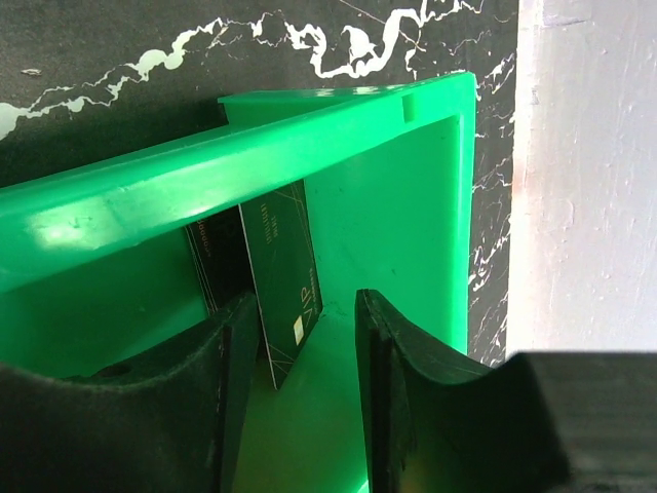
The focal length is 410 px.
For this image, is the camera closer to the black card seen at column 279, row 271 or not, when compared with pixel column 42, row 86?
No

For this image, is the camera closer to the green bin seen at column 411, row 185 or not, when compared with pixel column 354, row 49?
Yes

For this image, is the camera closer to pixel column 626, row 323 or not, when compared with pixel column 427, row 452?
No

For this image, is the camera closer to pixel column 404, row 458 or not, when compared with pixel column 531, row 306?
Yes

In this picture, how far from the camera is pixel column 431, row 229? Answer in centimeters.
13.7 centimetres

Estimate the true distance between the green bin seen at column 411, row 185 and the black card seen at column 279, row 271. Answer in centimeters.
6.3 centimetres

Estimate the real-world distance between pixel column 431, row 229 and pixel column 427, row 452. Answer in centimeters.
8.4 centimetres

